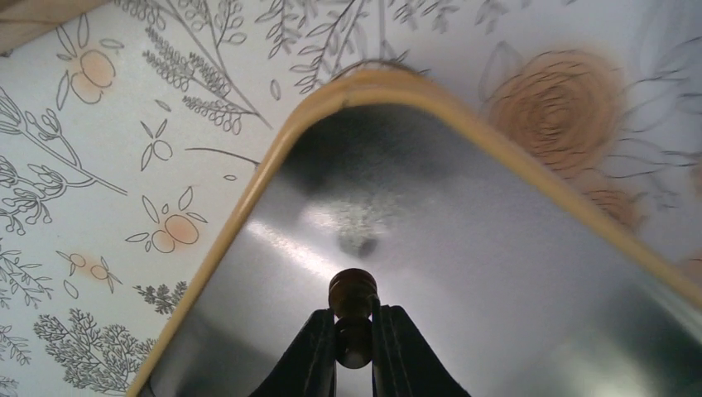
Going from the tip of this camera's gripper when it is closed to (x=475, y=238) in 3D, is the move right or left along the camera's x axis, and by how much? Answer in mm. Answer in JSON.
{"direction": "right", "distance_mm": 41}

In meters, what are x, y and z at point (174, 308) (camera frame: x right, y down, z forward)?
(-0.074, 0.044, 0.146)

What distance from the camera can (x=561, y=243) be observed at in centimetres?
12.2

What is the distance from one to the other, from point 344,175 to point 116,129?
0.249 feet

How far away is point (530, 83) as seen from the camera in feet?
0.334

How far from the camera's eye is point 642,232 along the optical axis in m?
0.120

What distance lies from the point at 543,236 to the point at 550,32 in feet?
0.212

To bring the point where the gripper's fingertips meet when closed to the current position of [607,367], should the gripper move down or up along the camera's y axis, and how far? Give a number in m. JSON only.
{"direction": "down", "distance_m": 0.035}

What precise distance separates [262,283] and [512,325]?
9.9 cm

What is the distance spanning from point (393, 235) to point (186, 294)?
8.5 cm

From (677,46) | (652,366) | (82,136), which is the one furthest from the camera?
(652,366)

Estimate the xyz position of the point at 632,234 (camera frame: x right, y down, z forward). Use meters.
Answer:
(0.094, 0.011, 0.119)

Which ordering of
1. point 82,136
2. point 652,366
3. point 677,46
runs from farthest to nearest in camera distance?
point 652,366
point 82,136
point 677,46

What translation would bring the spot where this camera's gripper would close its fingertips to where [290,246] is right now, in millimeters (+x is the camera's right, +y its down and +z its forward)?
(-24, -18, 33)

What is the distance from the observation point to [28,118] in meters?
0.115

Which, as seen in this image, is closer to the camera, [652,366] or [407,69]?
[407,69]

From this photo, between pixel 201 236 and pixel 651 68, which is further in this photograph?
pixel 201 236

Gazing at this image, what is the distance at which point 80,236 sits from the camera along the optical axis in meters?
0.133

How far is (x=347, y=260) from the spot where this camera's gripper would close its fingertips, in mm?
37

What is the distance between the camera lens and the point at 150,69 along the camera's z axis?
0.106 meters

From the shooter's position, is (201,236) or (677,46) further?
(201,236)

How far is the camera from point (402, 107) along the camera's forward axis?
103mm

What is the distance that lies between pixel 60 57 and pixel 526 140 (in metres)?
0.144

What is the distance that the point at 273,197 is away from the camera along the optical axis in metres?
0.120

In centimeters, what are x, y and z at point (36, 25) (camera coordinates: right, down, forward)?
(-8.7, -4.8, 9.6)

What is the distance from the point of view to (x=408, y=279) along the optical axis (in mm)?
132
